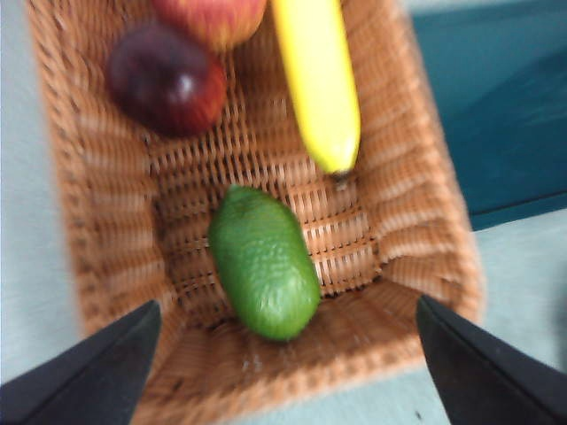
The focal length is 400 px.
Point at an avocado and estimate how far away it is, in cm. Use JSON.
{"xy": [263, 261], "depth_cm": 20.3}
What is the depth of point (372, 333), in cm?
21.4
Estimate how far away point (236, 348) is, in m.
0.224
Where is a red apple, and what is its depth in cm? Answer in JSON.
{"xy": [213, 17], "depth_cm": 21.6}
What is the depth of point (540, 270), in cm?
28.6
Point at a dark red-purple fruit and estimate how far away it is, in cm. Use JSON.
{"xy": [166, 78], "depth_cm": 20.4}
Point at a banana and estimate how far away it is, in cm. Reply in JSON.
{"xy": [317, 83], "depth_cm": 23.6}
